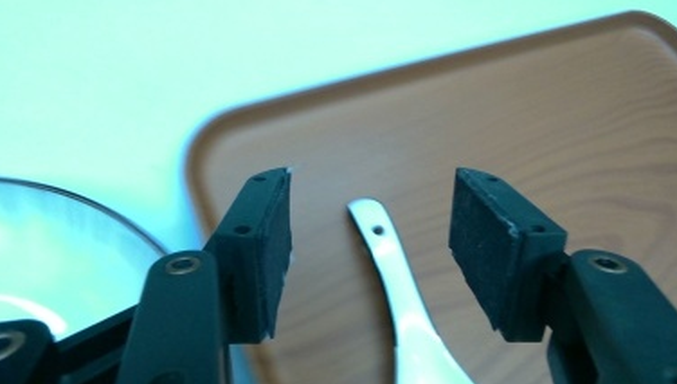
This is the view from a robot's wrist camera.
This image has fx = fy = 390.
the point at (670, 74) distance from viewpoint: 290 mm
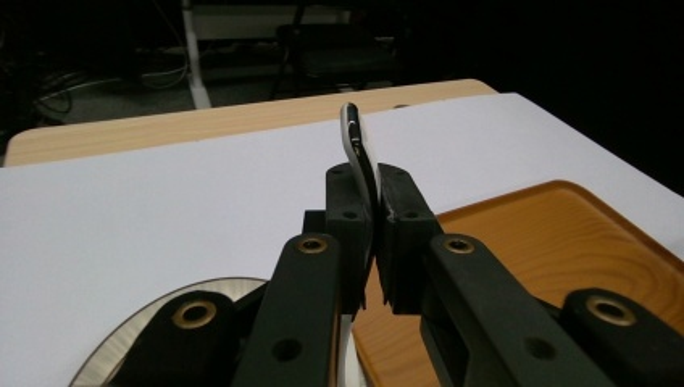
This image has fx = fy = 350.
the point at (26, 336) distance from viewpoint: 248 mm
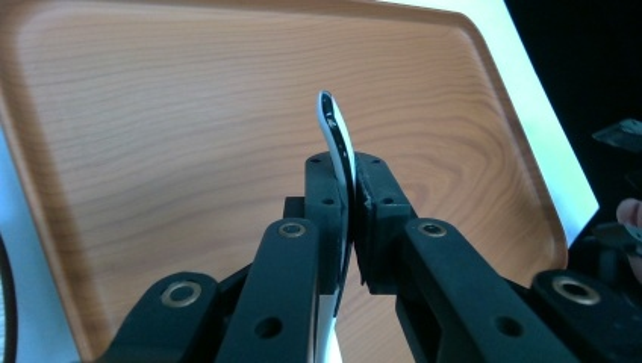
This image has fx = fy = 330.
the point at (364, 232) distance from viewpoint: 87 mm
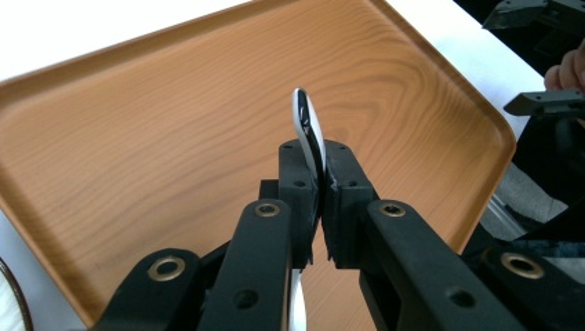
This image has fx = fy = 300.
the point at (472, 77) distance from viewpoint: 358 mm
